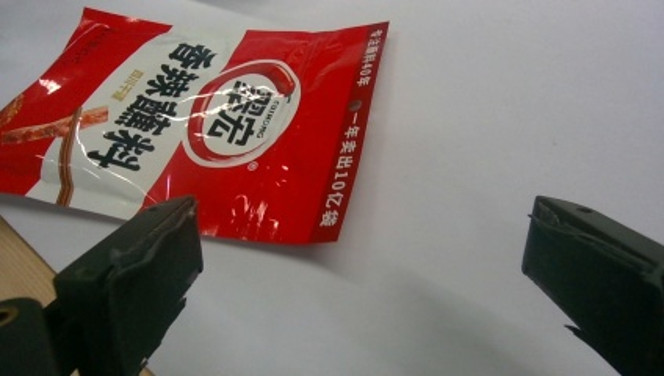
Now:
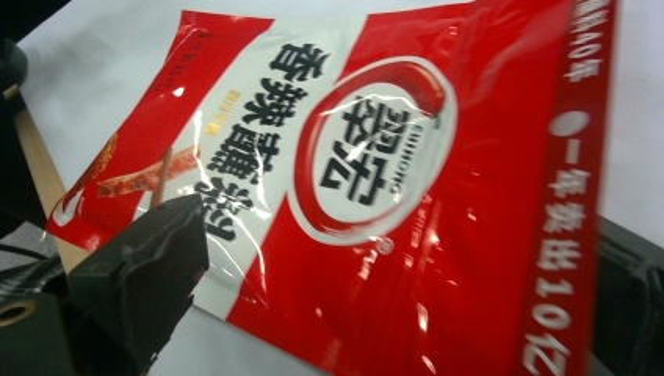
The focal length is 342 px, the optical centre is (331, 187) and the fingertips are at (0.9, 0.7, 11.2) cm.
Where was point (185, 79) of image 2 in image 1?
[91, 59]
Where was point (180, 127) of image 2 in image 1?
[89, 93]
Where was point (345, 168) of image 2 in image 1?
[226, 124]
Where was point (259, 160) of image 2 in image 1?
[159, 119]
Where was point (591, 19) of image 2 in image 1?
[370, 57]
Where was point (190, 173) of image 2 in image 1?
[99, 125]
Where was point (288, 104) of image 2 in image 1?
[183, 82]
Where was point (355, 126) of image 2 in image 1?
[234, 99]
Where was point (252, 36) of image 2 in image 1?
[153, 35]
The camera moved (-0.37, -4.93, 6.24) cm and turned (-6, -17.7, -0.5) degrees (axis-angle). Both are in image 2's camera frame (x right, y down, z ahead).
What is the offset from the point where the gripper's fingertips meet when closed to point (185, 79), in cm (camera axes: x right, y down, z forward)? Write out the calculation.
In image 1: (91, 59)
Lens distortion: small
With the camera's turn undone = (91, 59) rotated by (6, 17.7, 0.5) degrees = (219, 37)
Disparity in y = 37 - 79 = -42 px
Pixels from centre = 37 - 187 = -150 px
Depth = (focal length * move down - pixels from centre * move ahead) / disparity = (342 * (-4.93) - (-150) * 6.24) / (-42) = (-1686.06 - (-936)) / (-42) = -750.06 / (-42) = 17.9 cm
Right of the camera = (x - centre x) * depth / focal length = (185 - 331) * 17.9 / 342 = -7.6 cm
Down from the camera = (y - centre y) * depth / focal length = (79 - 187) * 17.9 / 342 = -5.7 cm
From the fingertips = (right, down, depth) - fingertips = (-7.6, -5.7, 17.9) - (0.9, 0.7, 11.2) = (-8.5, -6.4, 6.7) cm
Between the fingers? no
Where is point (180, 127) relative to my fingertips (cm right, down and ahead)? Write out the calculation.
In image 1: (89, 93)
Lens distortion: small
With the camera's turn undone = (89, 93) rotated by (6, 17.7, 0.5) degrees = (219, 69)
Disparity in y = 69 - 127 = -58 px
Pixels from centre = 69 - 187 = -118 px
Depth = (focal length * move down - pixels from centre * move ahead) / disparity = (342 * (-4.93) - (-118) * 6.24) / (-58) = (-1686.06 - (-736.32)) / (-58) = -949.74 / (-58) = 16.4 cm
Right of the camera = (x - centre x) * depth / focal length = (180 - 331) * 16.4 / 342 = -7.2 cm
Down from the camera = (y - centre y) * depth / focal length = (127 - 187) * 16.4 / 342 = -2.9 cm
From the fingertips = (right, down, depth) - fingertips = (-7.2, -2.9, 16.4) - (0.9, 0.7, 11.2) = (-8.1, -3.6, 5.2) cm
Between the fingers? no
